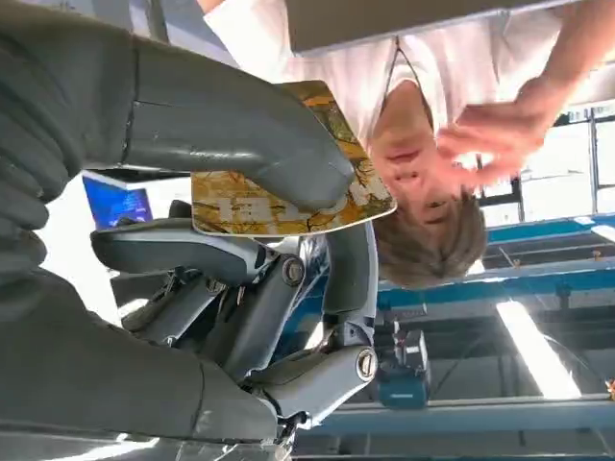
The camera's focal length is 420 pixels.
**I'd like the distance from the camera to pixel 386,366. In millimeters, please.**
Around 2084 mm.

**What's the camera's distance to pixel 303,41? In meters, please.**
That's 0.264 m.

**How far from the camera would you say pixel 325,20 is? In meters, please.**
I'd say 0.261 m.

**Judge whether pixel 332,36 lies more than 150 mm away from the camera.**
Yes

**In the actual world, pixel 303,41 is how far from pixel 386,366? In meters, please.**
Around 2.034 m, point to point.

